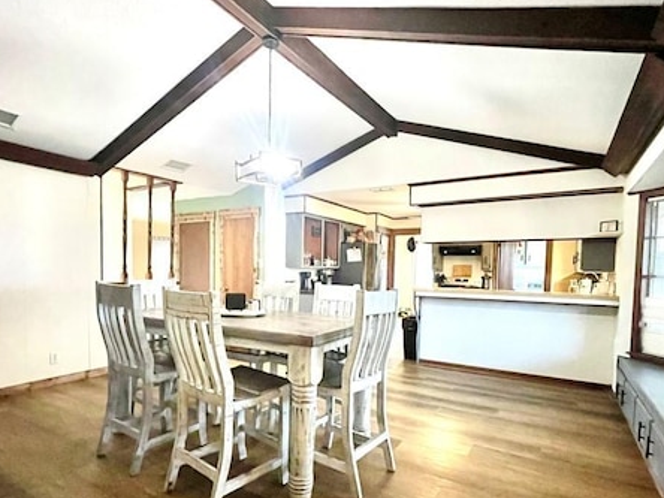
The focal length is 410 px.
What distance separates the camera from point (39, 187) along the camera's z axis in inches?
157

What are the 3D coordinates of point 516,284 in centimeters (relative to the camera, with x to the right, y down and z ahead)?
(270, 56, 604)

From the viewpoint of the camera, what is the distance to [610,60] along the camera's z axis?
2469 mm

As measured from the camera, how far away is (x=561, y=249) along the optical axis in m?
6.10

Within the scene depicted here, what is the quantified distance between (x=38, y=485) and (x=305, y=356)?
1656 millimetres

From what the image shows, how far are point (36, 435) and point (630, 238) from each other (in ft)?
17.2

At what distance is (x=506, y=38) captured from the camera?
7.28ft

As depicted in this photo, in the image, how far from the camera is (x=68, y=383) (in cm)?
401

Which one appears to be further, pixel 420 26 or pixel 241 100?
pixel 241 100

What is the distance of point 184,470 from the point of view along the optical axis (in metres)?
2.30

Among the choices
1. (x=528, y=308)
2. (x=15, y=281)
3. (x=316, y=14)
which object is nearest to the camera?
(x=316, y=14)

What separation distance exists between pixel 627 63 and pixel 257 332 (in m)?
2.55

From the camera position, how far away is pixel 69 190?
4.23 meters

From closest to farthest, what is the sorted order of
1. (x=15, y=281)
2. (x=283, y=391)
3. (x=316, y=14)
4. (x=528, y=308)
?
(x=283, y=391), (x=316, y=14), (x=15, y=281), (x=528, y=308)

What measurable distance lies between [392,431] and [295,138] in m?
3.28

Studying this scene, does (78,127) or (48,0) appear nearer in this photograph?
(48,0)

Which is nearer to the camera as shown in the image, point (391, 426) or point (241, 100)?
point (391, 426)

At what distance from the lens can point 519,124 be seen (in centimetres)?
381

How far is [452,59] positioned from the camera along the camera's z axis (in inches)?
113

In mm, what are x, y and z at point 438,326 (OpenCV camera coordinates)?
(1334, 1005, 5088)

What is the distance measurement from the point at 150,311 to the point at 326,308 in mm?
1322

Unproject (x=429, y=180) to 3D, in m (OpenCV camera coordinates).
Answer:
(1.14, -0.77, 4.95)

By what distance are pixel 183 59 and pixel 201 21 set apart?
0.46 meters
